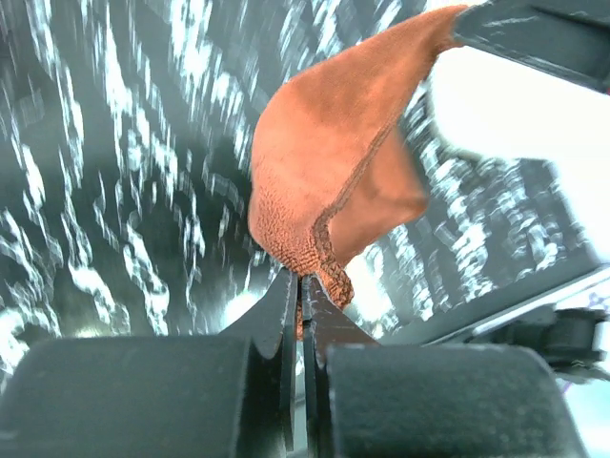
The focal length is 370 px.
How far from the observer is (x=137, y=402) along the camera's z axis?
31 millimetres

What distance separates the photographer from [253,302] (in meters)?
0.457

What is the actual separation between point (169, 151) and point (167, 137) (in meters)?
0.018

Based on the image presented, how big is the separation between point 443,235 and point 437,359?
57.4 centimetres

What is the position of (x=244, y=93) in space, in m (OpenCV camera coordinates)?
(-0.086, -0.192, 0.511)

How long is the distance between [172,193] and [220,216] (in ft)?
0.211

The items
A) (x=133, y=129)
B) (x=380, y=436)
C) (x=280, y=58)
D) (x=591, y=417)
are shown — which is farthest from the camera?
(x=591, y=417)

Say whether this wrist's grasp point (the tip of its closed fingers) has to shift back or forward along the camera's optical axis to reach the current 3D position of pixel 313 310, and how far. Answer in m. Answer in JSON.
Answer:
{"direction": "back", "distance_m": 0.050}

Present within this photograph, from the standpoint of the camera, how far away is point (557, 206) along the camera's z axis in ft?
2.191

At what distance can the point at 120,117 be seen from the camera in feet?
1.477

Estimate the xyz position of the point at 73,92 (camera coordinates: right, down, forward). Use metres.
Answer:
(-0.278, -0.168, 0.439)

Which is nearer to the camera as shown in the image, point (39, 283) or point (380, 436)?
point (380, 436)

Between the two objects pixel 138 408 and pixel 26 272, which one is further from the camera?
pixel 26 272

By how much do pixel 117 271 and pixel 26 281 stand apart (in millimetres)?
87

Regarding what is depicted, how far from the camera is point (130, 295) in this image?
0.414 metres

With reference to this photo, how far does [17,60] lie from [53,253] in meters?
0.231

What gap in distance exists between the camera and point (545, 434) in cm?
2.9

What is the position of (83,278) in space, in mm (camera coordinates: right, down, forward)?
(-244, 50, 402)

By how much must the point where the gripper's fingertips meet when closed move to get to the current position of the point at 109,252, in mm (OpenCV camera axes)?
(-220, 3, 267)

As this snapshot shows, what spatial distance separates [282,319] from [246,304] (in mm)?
374

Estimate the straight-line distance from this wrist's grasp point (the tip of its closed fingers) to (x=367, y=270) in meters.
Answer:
0.379

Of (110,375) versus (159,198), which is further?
(159,198)

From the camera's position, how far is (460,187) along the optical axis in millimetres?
602

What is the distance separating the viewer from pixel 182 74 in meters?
0.488

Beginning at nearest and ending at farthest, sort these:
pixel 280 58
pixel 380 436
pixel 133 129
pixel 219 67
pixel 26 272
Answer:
pixel 380 436 → pixel 26 272 → pixel 133 129 → pixel 219 67 → pixel 280 58

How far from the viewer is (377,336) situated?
1.647 feet

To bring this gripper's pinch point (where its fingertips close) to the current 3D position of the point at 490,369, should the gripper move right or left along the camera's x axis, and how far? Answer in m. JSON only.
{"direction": "right", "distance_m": 0.018}
